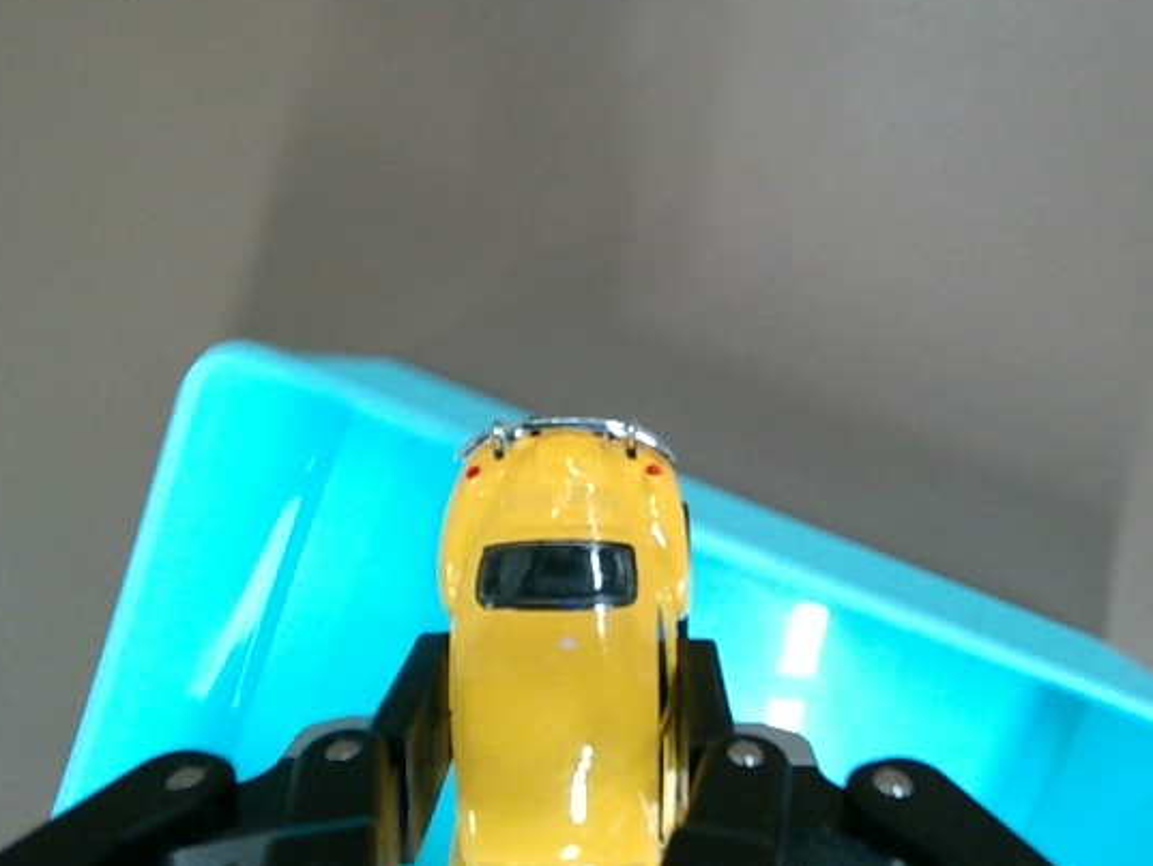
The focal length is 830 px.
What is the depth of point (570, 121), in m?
0.298
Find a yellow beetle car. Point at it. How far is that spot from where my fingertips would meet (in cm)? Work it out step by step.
Where the fingertips would meet: at (570, 686), depth ≈ 16.4 cm
Yellow beetle car: at (565, 557), depth ≈ 13.4 cm
Forward = object depth - fingertip depth = 13.4 - 16.4 = -3.0 cm
Right of the fingertips ≈ 0.1 cm
Down from the fingertips ≈ -3.2 cm
Straight-line distance = sqrt(forward^2 + right^2 + down^2) = sqrt((-3.0)^2 + 0.1^2 + (-3.2)^2) = 4.4 cm
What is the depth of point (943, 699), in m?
0.310
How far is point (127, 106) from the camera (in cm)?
30.8
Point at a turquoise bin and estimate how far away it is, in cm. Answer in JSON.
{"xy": [280, 594], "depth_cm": 31.8}
